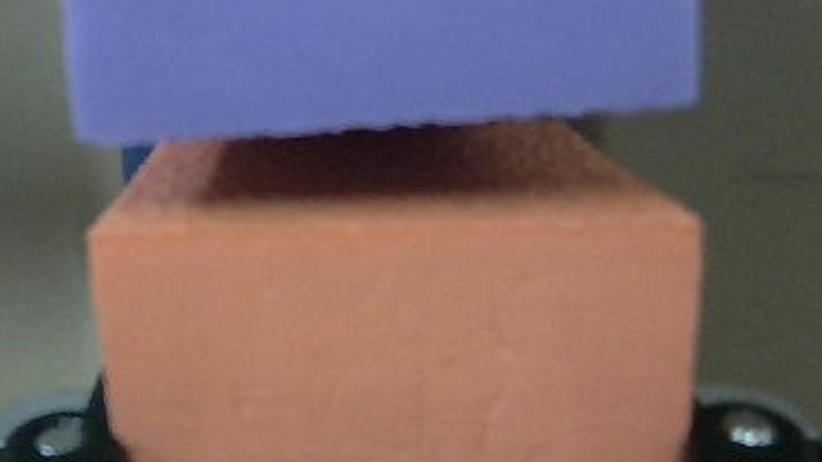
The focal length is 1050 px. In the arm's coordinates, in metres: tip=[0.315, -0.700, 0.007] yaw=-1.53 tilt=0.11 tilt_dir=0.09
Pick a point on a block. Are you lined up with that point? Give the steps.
Block: pixel (399, 352)
Going straight down, the gripper lands at: (375, 333)
Error right in the picture ~ 0.001 m
Error up in the picture ~ 0.017 m
Picture right, in the arm's axes = (cos(yaw), sin(yaw)) = (cos(-1.53), sin(-1.53)) = (0.041, -0.999)
Picture up, in the arm's axes = (-sin(yaw), cos(yaw)) = (0.999, 0.041)
Move = error right * picture right + error up * picture up = 0.001 * (0.041, -0.999) + 0.017 * (0.999, 0.041) = (0.017, 0.000) m
New position = tip + move = (0.315, -0.700) + (0.017, 0.000) = (0.332, -0.700) m
Length of the move = sqrt(0.017**2 + 0.000**2) = 0.017 m
Lined up (within 0.02 m)? 0.017 < 0.02, so yes
